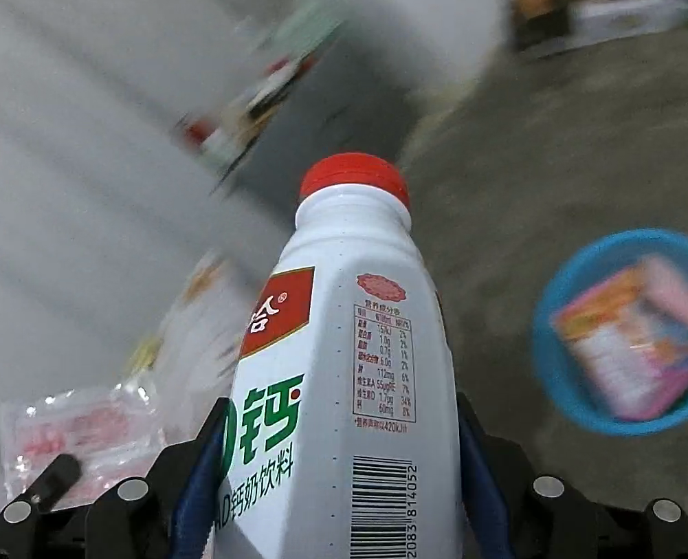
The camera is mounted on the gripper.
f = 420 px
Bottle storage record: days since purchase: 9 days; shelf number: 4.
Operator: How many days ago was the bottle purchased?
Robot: It was purchased 9 days ago.
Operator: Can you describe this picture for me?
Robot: A black gripper holds a white plastic bottle with Chinese writing on its label, with a grey floor, a blue round container holding colourful packaging, and some blurry clutter behind it.
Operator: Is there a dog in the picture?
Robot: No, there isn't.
Operator: Tell me the distance from the camera to the blue basin at (547, 325). I need it in inches. Roughly is fine.
Robot: 20
Operator: Say whether the red cap at (353, 178) sits closer to the lens than the pink packet at (635, 337) does.
Robot: yes
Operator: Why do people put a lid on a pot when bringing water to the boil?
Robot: The lid keeps the heat in, so the water boils faster.
